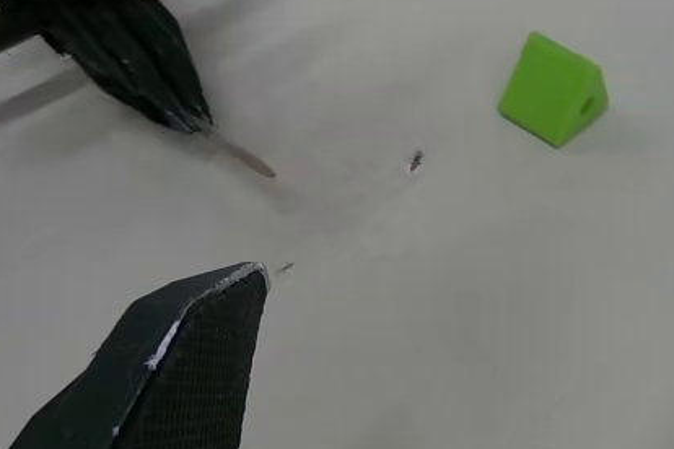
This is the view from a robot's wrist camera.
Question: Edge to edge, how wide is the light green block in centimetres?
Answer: Something like 3.5cm.

